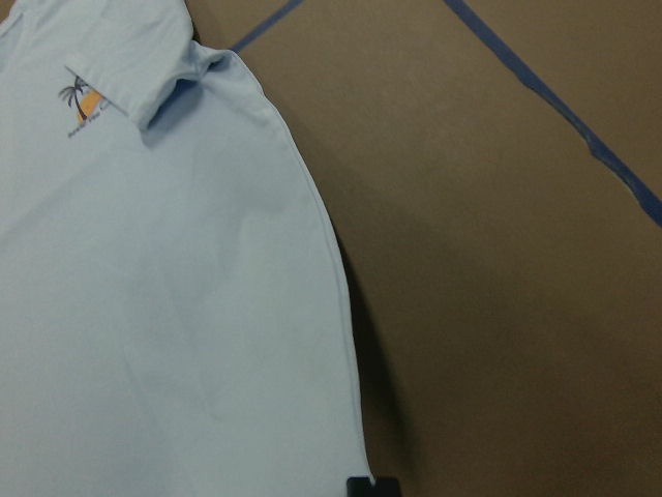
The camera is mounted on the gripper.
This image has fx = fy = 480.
Input: Tell me the distance from the viewpoint to the spot at pixel (511, 195). [inches]
Output: About 11.7 inches.
Input: Tell me the distance from the viewpoint to the spot at pixel (264, 246). [inches]
Output: About 13.6 inches.
Input: Tell me the distance from the viewpoint to the spot at pixel (80, 92). [inches]
Output: About 18.7 inches.
Input: Tell me the distance from the viewpoint to the spot at pixel (214, 105). [inches]
Output: About 15.9 inches.
Input: Tell me the distance from the viewpoint to the spot at pixel (445, 465). [inches]
Output: About 10.5 inches.
